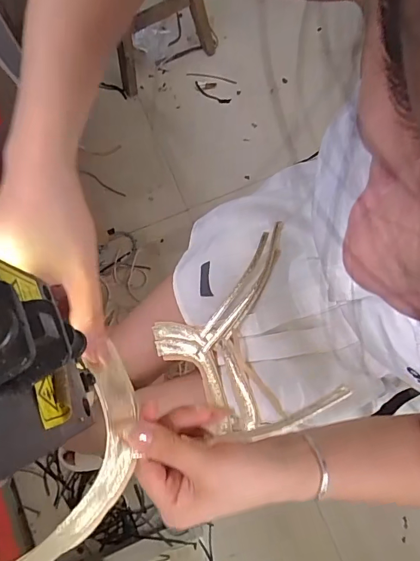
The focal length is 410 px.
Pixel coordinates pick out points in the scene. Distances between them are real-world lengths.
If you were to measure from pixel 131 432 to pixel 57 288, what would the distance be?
10.1 centimetres

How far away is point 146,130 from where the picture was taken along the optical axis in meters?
1.287

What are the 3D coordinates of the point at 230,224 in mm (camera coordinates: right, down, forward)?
(32, -85, 626)

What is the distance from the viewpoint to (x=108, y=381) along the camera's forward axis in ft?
0.892

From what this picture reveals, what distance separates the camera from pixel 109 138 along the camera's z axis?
1253 mm

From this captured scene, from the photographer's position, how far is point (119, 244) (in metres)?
1.205

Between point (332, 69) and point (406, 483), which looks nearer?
point (406, 483)

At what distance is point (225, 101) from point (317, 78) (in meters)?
0.306

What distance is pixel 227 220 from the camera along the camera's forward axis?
0.633 metres

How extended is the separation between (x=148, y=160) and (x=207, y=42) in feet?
1.482

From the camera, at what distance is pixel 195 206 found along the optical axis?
1.251 metres

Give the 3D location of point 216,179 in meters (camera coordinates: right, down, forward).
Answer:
(0.019, -0.309, 1.265)

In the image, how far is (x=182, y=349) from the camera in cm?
61.6

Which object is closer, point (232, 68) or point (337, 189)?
point (337, 189)

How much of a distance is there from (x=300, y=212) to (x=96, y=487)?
379mm

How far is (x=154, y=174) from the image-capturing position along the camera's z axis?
4.099 feet

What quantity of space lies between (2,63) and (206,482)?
1.771ft

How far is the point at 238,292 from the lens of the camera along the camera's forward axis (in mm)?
603

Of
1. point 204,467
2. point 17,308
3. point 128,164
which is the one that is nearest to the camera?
point 17,308

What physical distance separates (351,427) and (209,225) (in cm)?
37.8

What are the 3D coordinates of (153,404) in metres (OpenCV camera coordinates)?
(-0.082, 0.178, 0.595)

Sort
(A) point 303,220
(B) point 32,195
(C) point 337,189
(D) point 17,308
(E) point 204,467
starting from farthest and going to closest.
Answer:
(A) point 303,220, (C) point 337,189, (E) point 204,467, (B) point 32,195, (D) point 17,308
